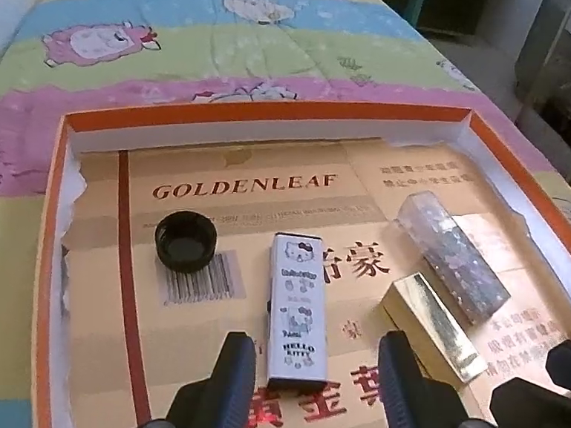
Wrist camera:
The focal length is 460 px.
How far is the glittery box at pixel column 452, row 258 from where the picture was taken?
about 23.8 cm
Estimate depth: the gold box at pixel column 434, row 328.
about 20.4 cm
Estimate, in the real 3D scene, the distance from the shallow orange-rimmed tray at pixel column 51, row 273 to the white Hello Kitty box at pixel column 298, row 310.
about 11.5 cm
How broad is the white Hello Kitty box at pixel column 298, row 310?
about 2.6 cm
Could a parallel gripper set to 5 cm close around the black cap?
yes
